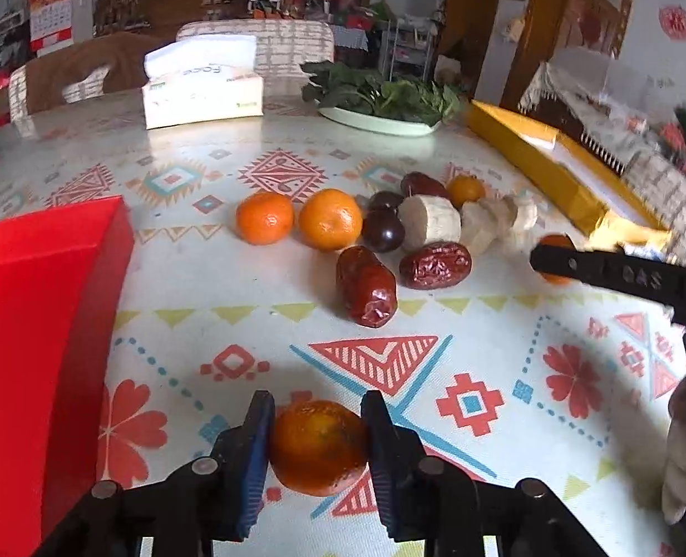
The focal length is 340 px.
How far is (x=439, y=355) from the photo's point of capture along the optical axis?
16.4cm

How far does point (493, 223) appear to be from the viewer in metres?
0.227

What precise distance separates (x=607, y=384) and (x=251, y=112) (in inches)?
16.89

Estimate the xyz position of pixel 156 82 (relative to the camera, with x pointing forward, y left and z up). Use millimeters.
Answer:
(297, 202, 228)

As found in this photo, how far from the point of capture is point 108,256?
14.2 cm

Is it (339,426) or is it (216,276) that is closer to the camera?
(339,426)

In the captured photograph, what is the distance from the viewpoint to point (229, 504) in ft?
0.202

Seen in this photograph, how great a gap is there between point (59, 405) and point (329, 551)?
0.356ft

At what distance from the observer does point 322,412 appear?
0.101 metres

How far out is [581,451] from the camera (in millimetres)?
131

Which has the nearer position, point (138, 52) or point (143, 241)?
point (143, 241)

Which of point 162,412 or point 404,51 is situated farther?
point 404,51

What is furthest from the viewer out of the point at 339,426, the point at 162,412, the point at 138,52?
the point at 138,52

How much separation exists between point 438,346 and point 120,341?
159 mm

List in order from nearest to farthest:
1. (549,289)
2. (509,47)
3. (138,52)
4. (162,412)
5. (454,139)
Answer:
(162,412) < (549,289) < (454,139) < (138,52) < (509,47)

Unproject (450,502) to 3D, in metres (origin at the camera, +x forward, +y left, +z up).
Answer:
(0.060, -0.025, -0.048)

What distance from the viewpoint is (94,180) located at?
240 mm

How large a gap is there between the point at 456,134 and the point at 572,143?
0.283 m

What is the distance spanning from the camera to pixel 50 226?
154 mm

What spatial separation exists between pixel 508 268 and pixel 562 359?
7.9cm

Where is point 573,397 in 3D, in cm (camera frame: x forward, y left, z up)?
(15.6, -13.5, -6.4)

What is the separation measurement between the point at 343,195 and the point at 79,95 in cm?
88.4

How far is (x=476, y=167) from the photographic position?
0.363 metres
